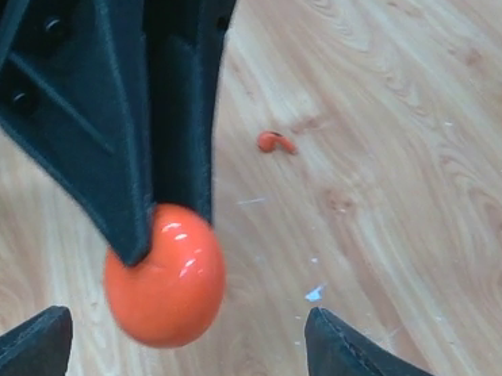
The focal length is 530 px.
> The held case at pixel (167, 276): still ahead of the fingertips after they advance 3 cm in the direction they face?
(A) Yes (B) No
(B) No
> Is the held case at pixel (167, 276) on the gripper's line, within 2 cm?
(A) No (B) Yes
(B) Yes
